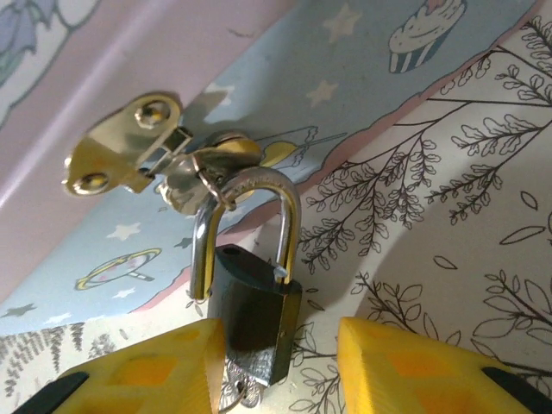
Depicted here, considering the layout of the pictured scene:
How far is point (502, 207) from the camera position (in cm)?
8.1

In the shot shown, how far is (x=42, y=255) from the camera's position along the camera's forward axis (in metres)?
0.073

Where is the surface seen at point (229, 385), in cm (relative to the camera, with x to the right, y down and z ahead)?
(-1.6, 5.9, 11.0)

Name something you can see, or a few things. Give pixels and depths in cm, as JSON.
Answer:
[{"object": "padlock", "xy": [255, 311], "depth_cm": 8.9}, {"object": "key", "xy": [241, 393], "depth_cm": 10.8}, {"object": "gold hasp", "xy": [124, 145], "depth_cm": 5.8}]

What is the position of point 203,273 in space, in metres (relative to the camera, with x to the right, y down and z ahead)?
(-0.017, 0.015, 0.076)

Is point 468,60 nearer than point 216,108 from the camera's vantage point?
No

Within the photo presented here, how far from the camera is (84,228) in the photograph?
0.073m

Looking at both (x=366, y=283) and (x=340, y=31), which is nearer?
(x=340, y=31)

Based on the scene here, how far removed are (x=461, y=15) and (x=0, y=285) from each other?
0.118 meters

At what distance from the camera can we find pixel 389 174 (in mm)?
94

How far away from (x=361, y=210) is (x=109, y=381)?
7.3 cm

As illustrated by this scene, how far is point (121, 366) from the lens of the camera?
67 mm

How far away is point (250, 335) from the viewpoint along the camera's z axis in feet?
0.300

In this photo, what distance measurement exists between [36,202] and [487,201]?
98mm

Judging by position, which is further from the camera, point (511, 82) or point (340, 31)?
point (511, 82)

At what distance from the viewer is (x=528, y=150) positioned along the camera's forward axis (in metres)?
0.079

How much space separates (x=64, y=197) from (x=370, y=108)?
71 mm

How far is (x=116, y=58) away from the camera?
0.157 feet
